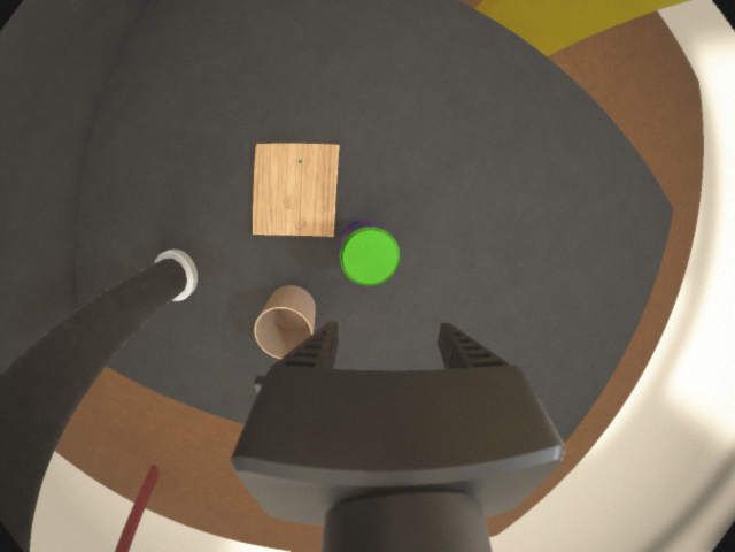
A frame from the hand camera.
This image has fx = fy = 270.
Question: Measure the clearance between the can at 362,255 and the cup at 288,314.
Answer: 0.082 meters

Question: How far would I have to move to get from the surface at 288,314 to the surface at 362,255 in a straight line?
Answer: 0.199 meters

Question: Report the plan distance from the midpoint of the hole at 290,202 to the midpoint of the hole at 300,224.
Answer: 0.037 meters

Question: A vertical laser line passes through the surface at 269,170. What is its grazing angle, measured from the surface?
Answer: 90 deg

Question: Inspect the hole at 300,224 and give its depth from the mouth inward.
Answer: 0.005 meters

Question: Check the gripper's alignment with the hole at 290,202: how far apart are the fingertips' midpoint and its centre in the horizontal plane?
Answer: 0.119 meters

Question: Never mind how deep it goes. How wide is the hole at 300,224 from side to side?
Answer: 0.018 meters

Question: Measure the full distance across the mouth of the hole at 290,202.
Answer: 0.022 meters

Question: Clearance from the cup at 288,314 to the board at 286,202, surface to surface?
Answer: 0.084 meters

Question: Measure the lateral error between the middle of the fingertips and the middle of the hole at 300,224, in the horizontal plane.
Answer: 0.090 meters

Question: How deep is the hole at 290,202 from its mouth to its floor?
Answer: 0.004 meters

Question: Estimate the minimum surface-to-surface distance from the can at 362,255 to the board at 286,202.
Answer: 0.008 meters

